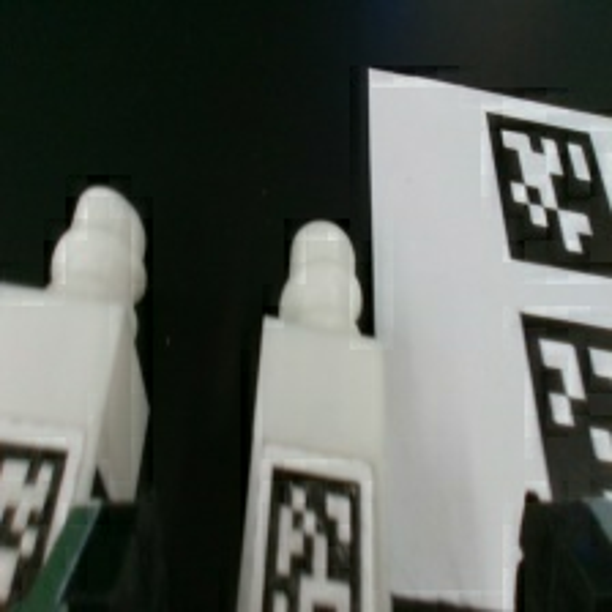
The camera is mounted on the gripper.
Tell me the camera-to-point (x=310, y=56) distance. 0.198 m.
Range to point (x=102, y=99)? I'd say 0.175 m.
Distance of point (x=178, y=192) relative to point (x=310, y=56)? My estimate is 0.073 m.
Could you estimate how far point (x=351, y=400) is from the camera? The depth is 0.102 m.
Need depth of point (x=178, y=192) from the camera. The depth is 0.161 m.
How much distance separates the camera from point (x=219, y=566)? 0.116 m from the camera.
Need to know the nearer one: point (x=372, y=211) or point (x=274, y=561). Point (x=274, y=561) is in front.
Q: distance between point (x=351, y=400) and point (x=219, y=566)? I'd say 0.045 m.
